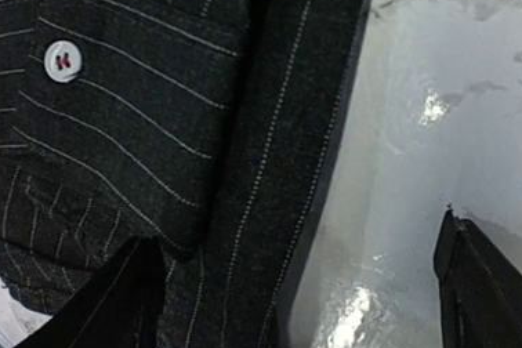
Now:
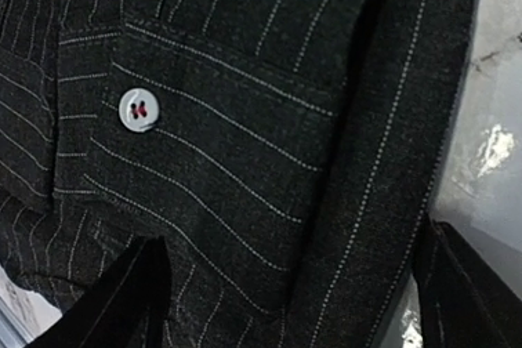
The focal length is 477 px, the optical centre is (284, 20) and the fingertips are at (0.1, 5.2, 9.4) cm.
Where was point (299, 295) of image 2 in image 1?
[214, 233]
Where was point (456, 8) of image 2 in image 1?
out of view
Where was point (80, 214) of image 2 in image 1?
[12, 172]
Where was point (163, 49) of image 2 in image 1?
[85, 1]
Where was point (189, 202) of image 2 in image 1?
[110, 147]
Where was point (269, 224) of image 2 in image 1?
[182, 161]
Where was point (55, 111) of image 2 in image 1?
out of view
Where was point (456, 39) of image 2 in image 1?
out of view
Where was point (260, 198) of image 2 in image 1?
[173, 137]
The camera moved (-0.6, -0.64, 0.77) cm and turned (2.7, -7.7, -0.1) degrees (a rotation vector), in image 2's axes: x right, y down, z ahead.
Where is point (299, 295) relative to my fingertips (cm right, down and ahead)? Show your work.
Same point in image 1: (214, 233)
Lens distortion: too large to triangulate
Estimated depth ≈ 9.2 cm
Right of the camera ≈ 0.3 cm
Down from the camera ≈ 6.0 cm
From the fingertips = (right, down, depth) - fingertips = (0.3, 6.0, 9.2) - (0.1, 5.2, 9.4) = (0.2, 0.8, -0.2) cm
Is that point where the fingertips would close? yes
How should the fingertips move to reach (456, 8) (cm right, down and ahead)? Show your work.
Same point in image 1: out of view, so can't triangulate
Estimated depth ≈ 8.9 cm
Right of the camera ≈ 3.4 cm
Down from the camera ≈ -0.2 cm
From the fingertips = (right, down, depth) - fingertips = (3.4, -0.2, 8.9) - (0.1, 5.2, 9.4) = (3.3, -5.4, -0.5) cm
Is that point where the fingertips would close? no
